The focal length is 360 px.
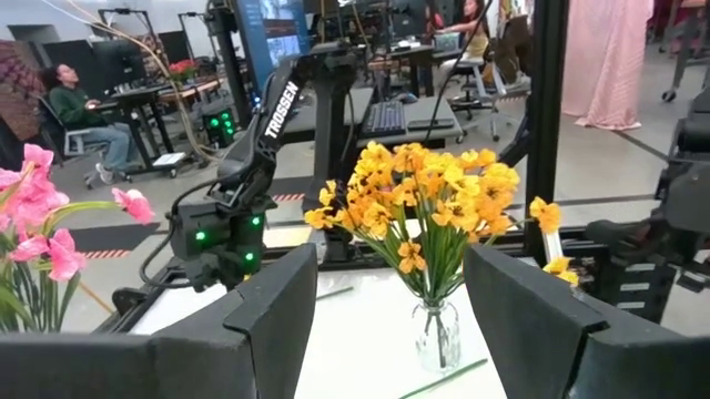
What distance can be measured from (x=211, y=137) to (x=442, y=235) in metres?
4.908

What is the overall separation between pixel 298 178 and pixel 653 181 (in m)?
2.864

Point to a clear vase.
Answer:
(436, 339)

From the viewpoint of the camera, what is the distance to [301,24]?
1557 mm

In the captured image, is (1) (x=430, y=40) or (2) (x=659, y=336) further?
(1) (x=430, y=40)

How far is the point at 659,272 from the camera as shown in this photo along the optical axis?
62.8 centimetres

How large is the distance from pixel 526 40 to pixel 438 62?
2.831 feet

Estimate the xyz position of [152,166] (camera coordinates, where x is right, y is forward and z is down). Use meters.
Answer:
(-2.389, 4.154, -0.422)

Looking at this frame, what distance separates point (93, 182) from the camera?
436.6cm

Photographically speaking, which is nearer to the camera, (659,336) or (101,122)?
(659,336)

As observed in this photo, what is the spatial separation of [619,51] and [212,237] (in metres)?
4.054

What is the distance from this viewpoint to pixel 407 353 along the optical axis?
51.1cm

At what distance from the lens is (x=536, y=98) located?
534mm

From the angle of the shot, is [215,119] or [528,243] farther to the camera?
[215,119]

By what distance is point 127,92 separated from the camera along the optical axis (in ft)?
12.905

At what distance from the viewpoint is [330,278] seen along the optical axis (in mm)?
690

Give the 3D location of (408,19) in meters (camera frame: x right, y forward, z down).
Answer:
(0.505, 3.556, -1.828)

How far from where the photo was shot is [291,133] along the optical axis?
4.073ft
